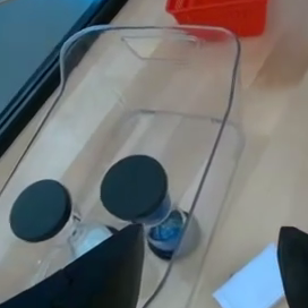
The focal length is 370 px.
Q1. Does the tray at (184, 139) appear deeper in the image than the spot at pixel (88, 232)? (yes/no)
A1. Yes

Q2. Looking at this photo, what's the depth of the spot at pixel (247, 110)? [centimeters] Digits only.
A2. 37.2

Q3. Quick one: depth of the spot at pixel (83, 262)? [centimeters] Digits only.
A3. 7.9

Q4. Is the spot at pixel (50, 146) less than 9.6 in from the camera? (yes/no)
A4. No

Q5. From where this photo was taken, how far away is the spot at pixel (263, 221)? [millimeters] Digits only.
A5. 304

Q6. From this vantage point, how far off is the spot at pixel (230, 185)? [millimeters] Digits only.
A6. 333

